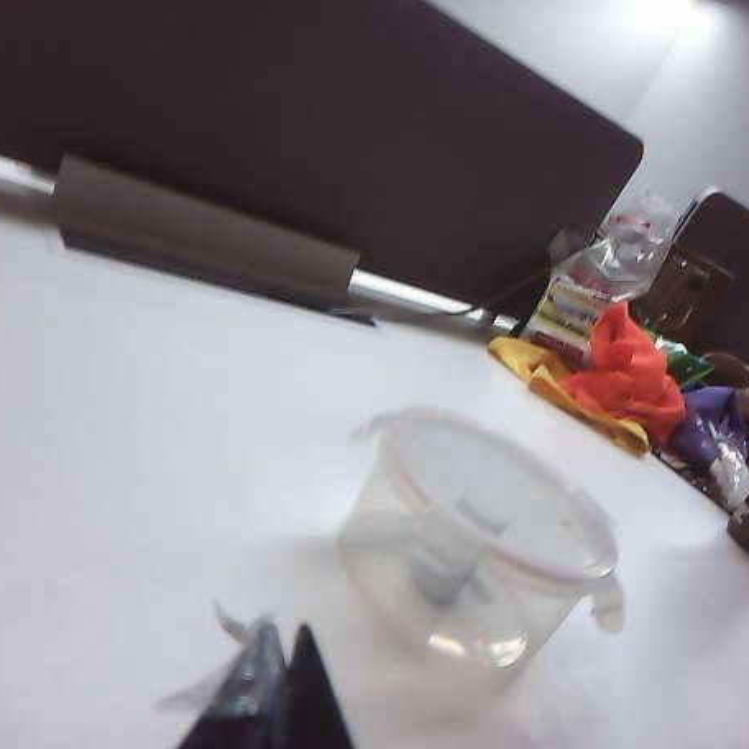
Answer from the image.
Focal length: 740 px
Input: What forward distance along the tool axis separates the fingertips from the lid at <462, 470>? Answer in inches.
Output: 13.4
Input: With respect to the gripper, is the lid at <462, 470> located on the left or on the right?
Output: right
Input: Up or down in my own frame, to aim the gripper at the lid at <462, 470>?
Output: down
